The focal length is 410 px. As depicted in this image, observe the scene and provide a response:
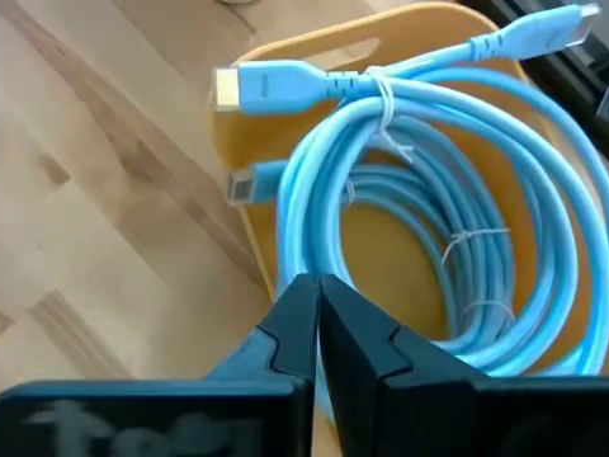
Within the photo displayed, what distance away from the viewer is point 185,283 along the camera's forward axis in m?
0.225

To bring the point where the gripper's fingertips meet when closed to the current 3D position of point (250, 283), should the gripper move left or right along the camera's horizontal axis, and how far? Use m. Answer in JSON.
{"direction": "left", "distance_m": 0.036}

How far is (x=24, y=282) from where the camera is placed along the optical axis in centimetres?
21.1

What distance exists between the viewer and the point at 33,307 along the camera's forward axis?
209 mm

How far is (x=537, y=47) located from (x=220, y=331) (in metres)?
0.202

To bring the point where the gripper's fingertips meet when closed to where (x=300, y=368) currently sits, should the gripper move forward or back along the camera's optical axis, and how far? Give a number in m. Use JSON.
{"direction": "back", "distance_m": 0.049}

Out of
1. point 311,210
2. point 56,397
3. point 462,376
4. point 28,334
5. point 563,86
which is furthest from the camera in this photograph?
point 563,86

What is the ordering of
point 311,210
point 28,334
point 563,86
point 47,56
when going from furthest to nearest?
point 563,86 → point 47,56 → point 28,334 → point 311,210

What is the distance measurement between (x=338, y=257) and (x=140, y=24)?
20.1cm

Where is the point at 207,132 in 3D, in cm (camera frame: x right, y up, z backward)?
(-5.8, 5.7, -24.1)

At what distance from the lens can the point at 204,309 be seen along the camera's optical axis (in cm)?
22.4

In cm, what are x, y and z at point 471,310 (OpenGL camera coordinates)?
(8.6, -4.2, -21.5)

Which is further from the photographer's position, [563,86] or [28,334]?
[563,86]

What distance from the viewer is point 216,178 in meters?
0.237

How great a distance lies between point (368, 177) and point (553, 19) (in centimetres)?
10.4

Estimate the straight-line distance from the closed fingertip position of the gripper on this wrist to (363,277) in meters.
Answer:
0.134

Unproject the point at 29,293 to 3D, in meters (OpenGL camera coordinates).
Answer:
(-0.146, -0.035, -0.210)

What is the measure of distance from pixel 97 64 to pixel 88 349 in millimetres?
164

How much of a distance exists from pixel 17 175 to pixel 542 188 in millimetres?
259

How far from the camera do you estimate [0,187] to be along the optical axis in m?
0.216

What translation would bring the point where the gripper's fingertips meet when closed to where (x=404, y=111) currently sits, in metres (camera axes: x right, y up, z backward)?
(0.032, 0.063, -0.047)

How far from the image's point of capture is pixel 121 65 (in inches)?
9.42

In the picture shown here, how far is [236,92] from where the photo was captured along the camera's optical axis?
15.5 centimetres

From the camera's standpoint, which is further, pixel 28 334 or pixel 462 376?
pixel 28 334

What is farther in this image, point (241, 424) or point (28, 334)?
point (28, 334)

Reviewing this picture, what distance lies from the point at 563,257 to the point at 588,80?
0.548 feet

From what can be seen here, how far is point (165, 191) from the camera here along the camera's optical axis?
0.231 meters
